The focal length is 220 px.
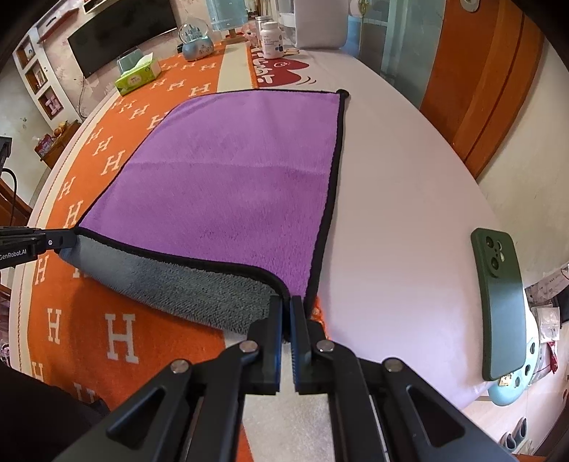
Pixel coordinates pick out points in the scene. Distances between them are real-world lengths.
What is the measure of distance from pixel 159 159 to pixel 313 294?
252 millimetres

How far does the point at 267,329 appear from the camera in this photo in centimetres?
8.3

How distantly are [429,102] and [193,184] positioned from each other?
40.4 cm

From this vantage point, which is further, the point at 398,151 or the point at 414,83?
the point at 414,83

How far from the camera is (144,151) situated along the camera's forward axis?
265 millimetres

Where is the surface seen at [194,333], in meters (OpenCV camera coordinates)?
(-0.070, 0.078, 0.149)

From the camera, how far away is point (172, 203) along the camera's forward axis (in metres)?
0.209

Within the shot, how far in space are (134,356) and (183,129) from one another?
0.293 metres

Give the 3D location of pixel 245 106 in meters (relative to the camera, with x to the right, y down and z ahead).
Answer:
(-0.057, -0.184, 0.289)

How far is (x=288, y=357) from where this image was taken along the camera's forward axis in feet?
0.444

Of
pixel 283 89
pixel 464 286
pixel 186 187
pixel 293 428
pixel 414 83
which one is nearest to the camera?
pixel 293 428

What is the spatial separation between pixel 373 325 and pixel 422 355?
51 millimetres

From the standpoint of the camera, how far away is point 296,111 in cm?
27.3

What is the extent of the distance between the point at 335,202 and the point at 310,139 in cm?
9.1

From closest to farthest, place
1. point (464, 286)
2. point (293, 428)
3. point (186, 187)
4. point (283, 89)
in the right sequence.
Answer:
point (293, 428) → point (464, 286) → point (186, 187) → point (283, 89)

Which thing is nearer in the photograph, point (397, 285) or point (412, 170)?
point (397, 285)

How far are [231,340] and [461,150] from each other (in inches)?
14.37

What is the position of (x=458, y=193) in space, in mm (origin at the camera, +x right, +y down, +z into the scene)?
(204, -47, 200)

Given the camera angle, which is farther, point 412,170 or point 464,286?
point 412,170

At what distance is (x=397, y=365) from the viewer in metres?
0.056

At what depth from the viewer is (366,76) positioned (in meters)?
0.357

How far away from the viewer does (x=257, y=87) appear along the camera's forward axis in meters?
0.333

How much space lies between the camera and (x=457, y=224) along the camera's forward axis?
181 millimetres
